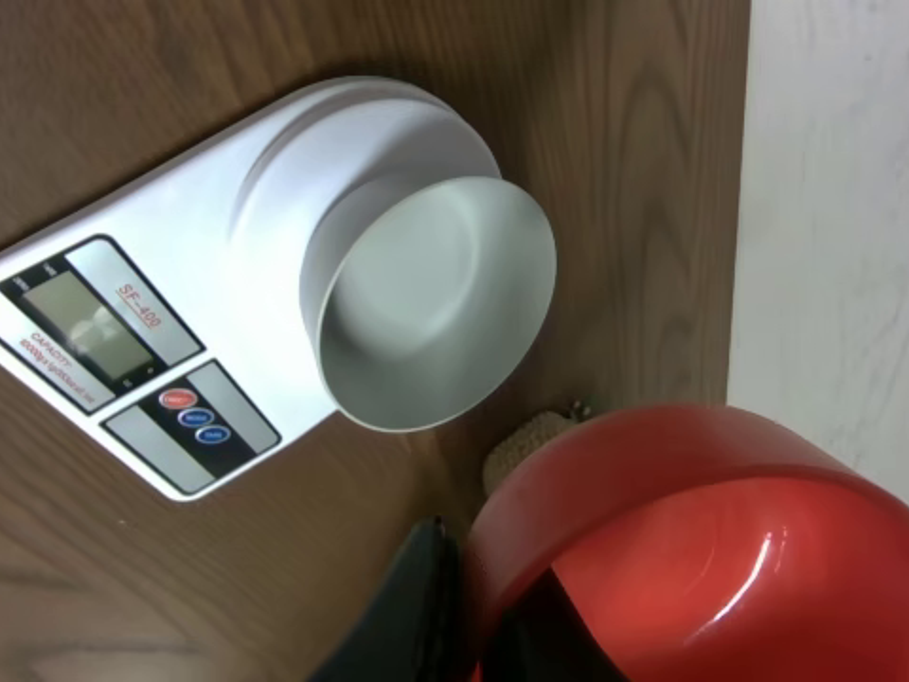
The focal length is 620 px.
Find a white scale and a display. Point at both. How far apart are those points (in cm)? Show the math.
White scale: pixel (133, 309), depth ≈ 24.4 cm
Display: pixel (61, 296), depth ≈ 22.8 cm
Difference across the image ≈ 1.9 cm
Depth difference = 24.4 - 22.8 = 1.6 cm
Total distance = sqrt(difference across the image^2 + depth difference^2) = sqrt(1.9^2 + 1.6^2) = 2.5 cm
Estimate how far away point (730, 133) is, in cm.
46.5
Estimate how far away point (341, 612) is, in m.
0.472
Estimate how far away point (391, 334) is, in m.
0.305
